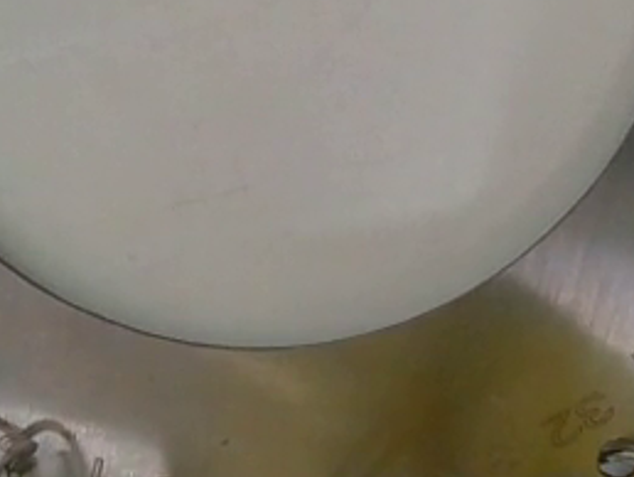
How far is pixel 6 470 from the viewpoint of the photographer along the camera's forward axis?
10.9cm

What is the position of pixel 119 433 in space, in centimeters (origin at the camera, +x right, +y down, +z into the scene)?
(-2.1, 2.1, 10.6)

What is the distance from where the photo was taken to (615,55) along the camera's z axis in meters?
0.091

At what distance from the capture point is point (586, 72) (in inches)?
3.62

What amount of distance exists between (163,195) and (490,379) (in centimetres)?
3.9

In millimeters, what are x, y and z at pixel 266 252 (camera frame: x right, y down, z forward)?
(-5, 1, 101)

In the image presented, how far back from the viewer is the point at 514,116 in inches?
3.69

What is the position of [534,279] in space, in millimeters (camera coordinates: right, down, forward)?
(22, 4, 95)

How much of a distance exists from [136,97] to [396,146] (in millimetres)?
27

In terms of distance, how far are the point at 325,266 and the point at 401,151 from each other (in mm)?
14

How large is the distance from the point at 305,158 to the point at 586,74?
0.095 ft

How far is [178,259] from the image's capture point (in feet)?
0.337

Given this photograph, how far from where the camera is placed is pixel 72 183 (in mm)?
104

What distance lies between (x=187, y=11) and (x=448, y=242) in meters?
0.035

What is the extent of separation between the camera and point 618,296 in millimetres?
94

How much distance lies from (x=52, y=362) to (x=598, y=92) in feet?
0.210

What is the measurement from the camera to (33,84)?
0.337 ft

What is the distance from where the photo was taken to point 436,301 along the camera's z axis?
0.322 ft
